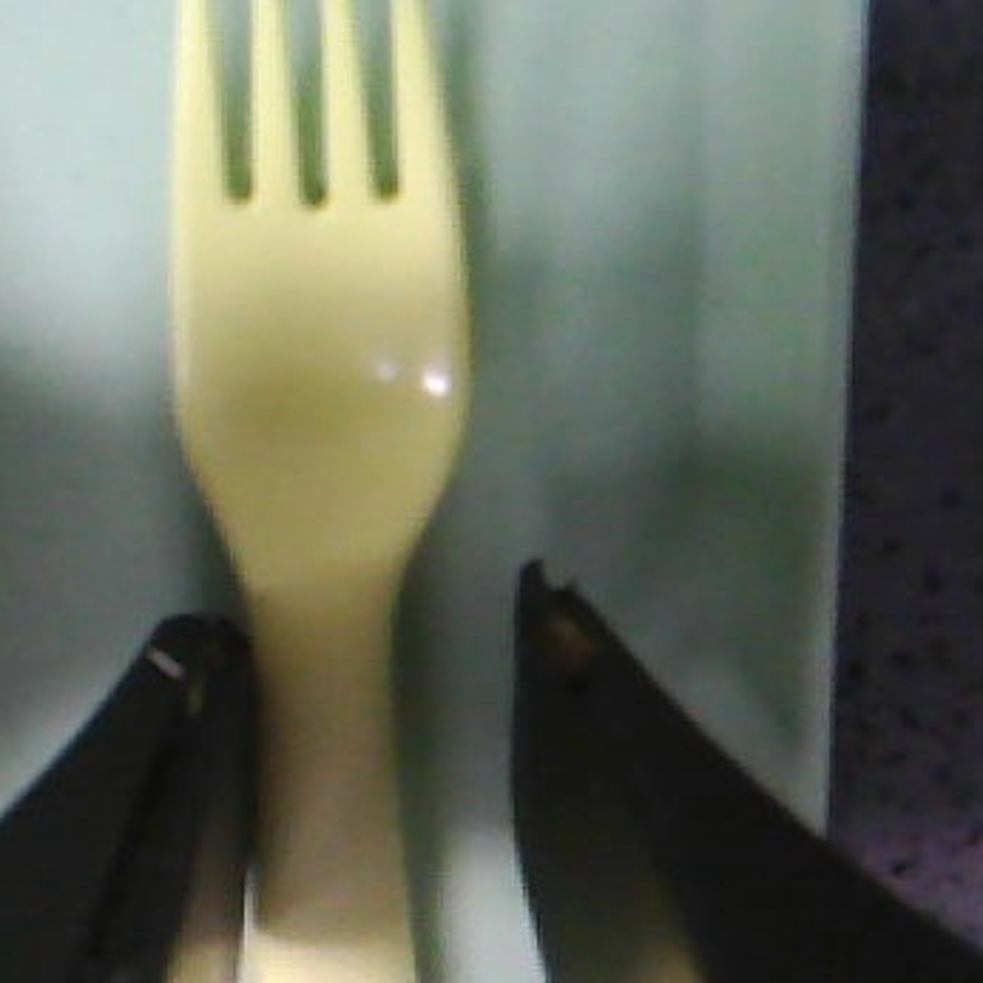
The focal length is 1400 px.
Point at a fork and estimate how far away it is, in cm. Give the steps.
Location: (319, 305)
Endpoints: (194, 474), (450, 474)
Span in pixels = 450 - 194 = 256 px
Physical span: about 2.2 cm
Depth = focal length * physical span / span in pixels = 1400 * 2.2 / 256 = 12.0 cm
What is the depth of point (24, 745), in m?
0.13
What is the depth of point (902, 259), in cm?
12.2
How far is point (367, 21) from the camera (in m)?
0.12
